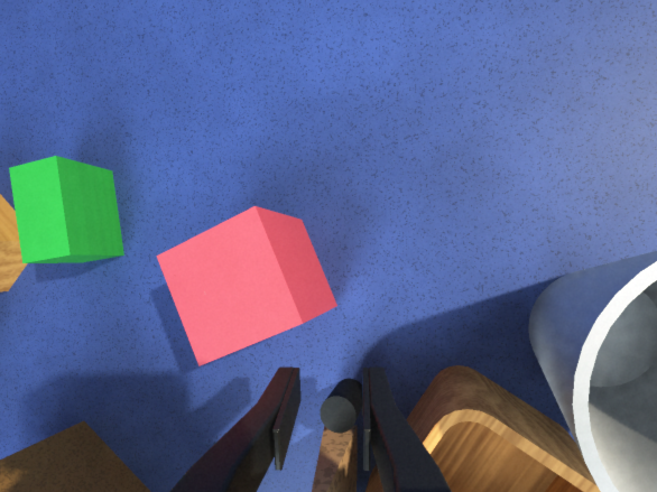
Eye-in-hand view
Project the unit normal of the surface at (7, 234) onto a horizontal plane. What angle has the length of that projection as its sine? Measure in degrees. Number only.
90
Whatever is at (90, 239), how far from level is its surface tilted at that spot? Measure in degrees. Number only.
90
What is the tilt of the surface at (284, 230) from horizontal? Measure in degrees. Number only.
90
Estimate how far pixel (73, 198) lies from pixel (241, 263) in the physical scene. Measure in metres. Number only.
0.110
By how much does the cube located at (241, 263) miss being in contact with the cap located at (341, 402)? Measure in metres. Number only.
0.034
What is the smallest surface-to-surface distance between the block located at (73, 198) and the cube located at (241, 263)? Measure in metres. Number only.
0.063
